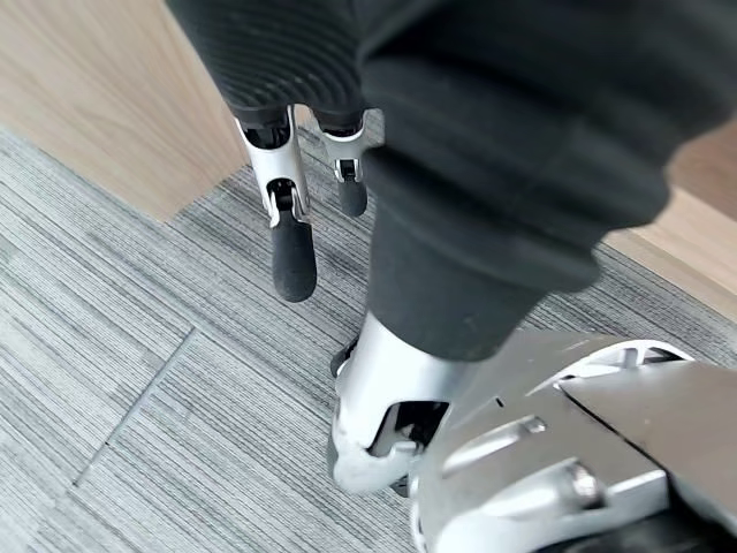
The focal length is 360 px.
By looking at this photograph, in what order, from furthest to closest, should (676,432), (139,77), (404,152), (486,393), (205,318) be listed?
(205,318), (139,77), (486,393), (676,432), (404,152)

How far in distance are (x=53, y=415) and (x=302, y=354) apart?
1.384ft

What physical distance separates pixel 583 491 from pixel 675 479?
0.067ft

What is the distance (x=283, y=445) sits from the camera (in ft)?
1.919

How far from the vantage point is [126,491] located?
0.577m

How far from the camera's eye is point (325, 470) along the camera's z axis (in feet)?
1.896

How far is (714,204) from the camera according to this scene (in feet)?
1.411

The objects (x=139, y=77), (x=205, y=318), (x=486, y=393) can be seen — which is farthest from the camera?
(x=205, y=318)

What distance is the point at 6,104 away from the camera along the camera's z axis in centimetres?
33.8

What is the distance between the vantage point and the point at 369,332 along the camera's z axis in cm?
7.4

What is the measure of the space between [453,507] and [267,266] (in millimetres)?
572

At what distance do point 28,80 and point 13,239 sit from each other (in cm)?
45.8

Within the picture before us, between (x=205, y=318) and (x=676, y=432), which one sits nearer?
(x=676, y=432)

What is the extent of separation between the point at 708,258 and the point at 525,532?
60.0 centimetres

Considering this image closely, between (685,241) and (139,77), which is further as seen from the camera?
(685,241)

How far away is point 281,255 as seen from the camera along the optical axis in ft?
0.490

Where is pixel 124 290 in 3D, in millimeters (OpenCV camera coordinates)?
(-436, -10, 625)

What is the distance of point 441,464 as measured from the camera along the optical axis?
0.406 feet

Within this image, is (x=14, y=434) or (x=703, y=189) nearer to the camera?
(x=703, y=189)

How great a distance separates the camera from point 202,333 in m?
0.613

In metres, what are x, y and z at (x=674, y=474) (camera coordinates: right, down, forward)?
(0.070, 0.042, 0.085)

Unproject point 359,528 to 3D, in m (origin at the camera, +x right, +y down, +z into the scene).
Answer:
(-0.027, 0.360, 0.563)

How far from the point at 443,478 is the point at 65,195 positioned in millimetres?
829
